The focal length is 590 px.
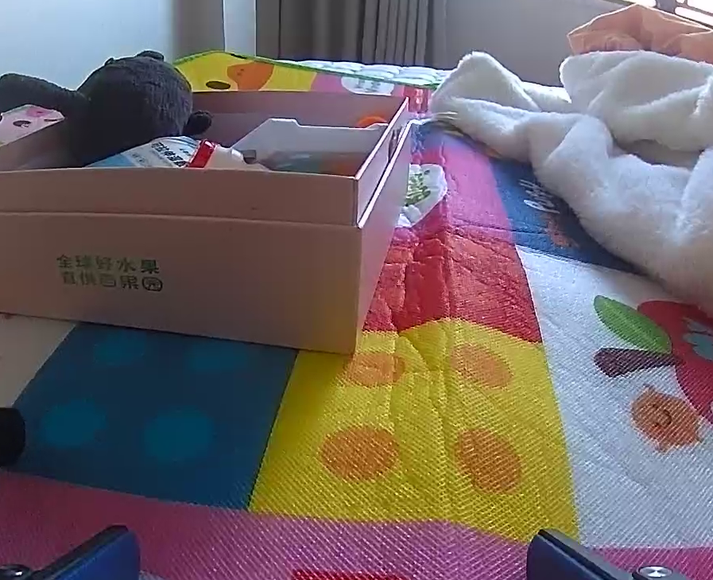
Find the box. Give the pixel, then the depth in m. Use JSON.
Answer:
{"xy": [165, 248], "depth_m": 0.208}

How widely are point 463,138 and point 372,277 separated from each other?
333 mm

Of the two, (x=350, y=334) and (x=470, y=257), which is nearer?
(x=350, y=334)

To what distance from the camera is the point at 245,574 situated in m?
0.128

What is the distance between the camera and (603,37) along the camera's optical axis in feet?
1.833

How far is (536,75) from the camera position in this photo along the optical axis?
183.1 cm

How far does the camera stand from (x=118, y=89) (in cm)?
28.9

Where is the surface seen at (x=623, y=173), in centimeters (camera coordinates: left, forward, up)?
(-16.9, 34.7, 7.9)

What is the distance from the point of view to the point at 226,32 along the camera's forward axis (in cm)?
123.5

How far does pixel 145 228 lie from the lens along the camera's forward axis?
0.673 feet

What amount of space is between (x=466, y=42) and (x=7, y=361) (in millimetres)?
1901

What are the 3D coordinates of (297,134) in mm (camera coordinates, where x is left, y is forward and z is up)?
(28, 283, 77)

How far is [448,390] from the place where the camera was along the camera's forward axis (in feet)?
0.639

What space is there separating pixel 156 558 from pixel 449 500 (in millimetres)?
80

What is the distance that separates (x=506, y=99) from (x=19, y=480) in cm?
56.1

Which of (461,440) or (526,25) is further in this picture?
(526,25)

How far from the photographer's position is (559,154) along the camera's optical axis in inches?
15.75

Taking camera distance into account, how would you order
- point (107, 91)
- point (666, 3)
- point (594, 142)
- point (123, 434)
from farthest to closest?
point (666, 3), point (594, 142), point (107, 91), point (123, 434)
